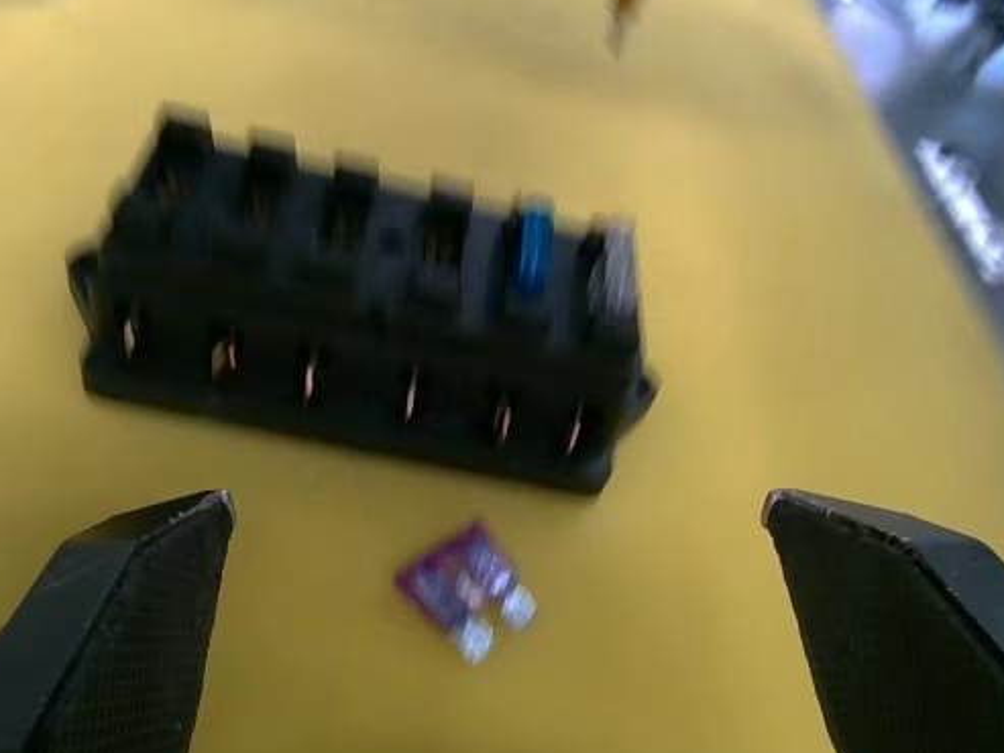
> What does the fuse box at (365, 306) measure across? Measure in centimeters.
Approx. 5.0 cm
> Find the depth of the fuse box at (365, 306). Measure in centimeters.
Approx. 12.8 cm
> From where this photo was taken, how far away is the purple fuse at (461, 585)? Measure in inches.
Approx. 5.1 in
